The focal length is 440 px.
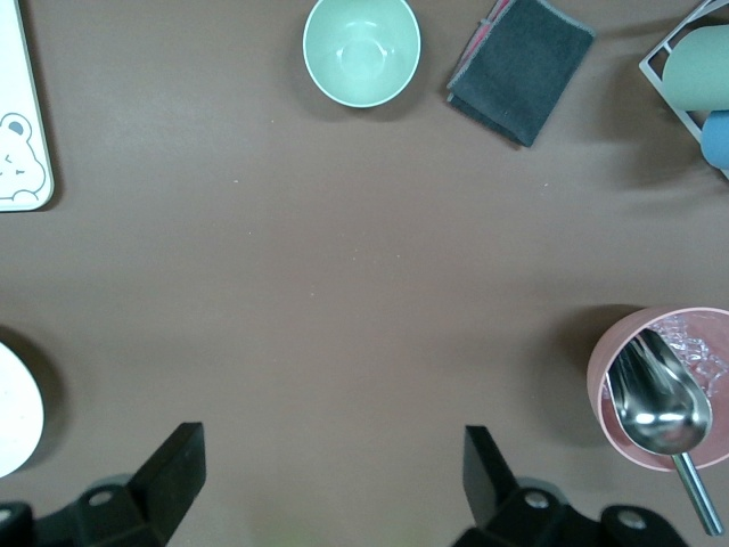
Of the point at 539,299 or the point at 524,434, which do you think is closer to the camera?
the point at 539,299

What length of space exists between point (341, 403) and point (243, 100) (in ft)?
1.290

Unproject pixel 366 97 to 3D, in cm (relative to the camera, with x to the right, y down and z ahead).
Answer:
(-0.1, -19.7, 48.7)

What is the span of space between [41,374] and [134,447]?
15.5 centimetres

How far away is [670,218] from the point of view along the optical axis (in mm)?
530

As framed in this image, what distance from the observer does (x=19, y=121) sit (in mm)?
506

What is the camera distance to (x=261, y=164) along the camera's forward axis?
519 millimetres

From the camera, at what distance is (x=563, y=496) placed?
60.6cm

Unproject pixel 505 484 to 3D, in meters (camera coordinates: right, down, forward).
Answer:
(0.036, 0.054, 0.114)

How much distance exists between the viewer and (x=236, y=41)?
0.492 metres

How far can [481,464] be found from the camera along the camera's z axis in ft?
0.404

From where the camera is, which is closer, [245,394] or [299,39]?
[299,39]

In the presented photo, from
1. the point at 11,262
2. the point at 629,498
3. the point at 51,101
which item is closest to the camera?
the point at 51,101

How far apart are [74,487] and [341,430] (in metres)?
0.384

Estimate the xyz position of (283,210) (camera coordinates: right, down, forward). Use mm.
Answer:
(-101, -78, 530)

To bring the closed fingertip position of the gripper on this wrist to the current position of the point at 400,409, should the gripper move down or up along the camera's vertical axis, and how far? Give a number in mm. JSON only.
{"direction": "down", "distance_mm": 118}

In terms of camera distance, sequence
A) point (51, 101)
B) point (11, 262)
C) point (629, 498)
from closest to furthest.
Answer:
1. point (51, 101)
2. point (11, 262)
3. point (629, 498)

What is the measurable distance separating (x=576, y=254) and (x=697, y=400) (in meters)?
0.208

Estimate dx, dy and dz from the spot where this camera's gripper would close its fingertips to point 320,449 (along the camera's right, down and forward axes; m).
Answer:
(-0.052, 0.176, 0.431)

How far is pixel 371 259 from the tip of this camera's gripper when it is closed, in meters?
0.386

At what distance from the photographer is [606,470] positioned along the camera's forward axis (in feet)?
1.962

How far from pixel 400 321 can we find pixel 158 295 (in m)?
0.306

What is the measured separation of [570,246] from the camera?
1.764ft

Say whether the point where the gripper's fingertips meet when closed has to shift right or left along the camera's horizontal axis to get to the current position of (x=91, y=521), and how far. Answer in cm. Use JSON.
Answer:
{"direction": "left", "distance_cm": 5.1}

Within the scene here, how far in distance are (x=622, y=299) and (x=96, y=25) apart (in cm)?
70.0

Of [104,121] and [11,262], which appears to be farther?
[11,262]

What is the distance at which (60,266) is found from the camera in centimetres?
54.5
